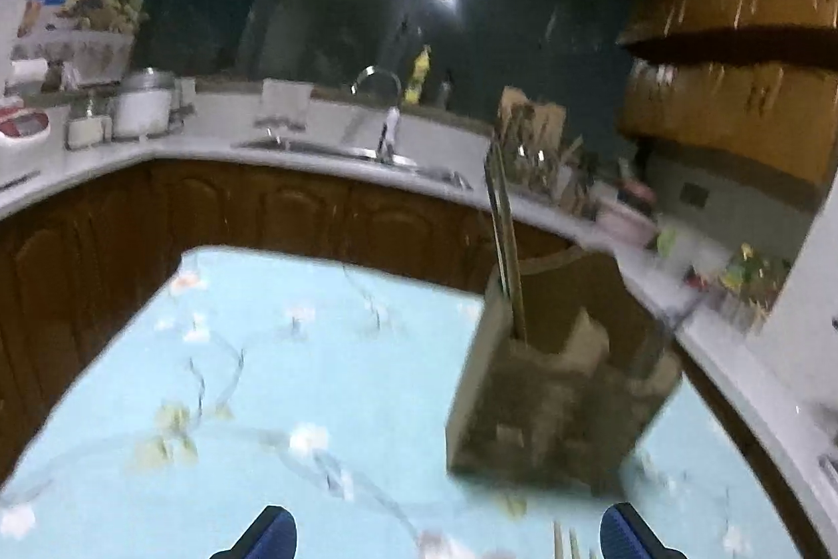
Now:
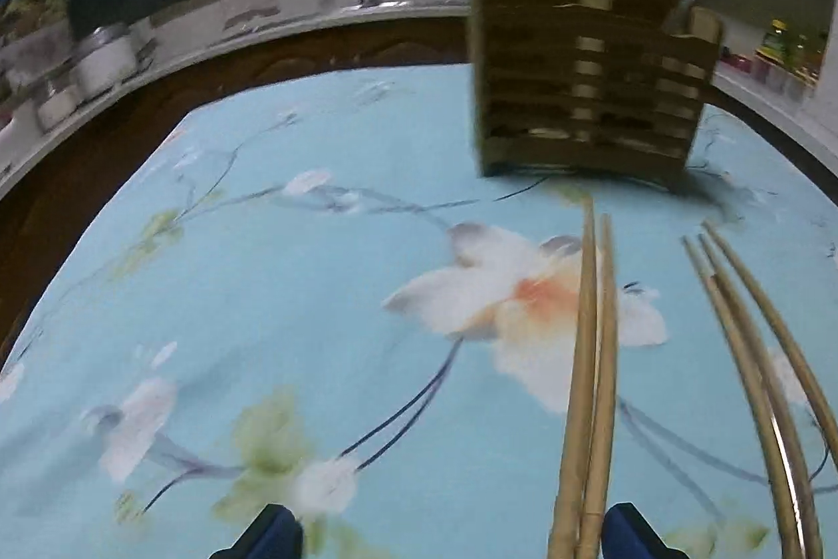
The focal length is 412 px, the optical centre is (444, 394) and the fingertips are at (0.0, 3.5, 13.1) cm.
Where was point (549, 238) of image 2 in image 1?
[488, 550]
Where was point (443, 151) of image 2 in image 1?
[423, 431]
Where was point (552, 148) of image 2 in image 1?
[508, 461]
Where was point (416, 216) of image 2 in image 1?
[394, 519]
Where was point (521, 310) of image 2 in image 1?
out of view
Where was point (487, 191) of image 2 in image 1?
[450, 492]
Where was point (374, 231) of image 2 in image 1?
[362, 525]
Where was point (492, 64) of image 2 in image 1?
[488, 401]
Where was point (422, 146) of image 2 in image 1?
[406, 420]
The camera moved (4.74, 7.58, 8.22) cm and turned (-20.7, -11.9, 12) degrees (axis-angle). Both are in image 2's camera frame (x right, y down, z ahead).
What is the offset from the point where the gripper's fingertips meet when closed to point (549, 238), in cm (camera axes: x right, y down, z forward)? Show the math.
Same point in image 1: (488, 550)
Lens distortion: too large to triangulate
Estimated depth ≈ 19.6 cm
Right of the camera ≈ 5.4 cm
Down from the camera ≈ -8.0 cm
Offset = (right, down, depth) - fingertips = (5.4, -8.0, 19.6) - (0.0, 3.5, 13.1) = (5.4, -11.5, 6.5) cm
Would the fingertips close on that exact spot? no
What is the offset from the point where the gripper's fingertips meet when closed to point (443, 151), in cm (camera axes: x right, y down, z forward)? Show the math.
Same point in image 1: (423, 431)
Lens distortion: too large to triangulate
Estimated depth ≈ 25.2 cm
Right of the camera ≈ 0.0 cm
Down from the camera ≈ -17.0 cm
Offset = (right, down, depth) - fingertips = (0.0, -17.0, 25.2) - (0.0, 3.5, 13.1) = (0.0, -20.5, 12.1) cm
Would the fingertips close on that exact spot? no
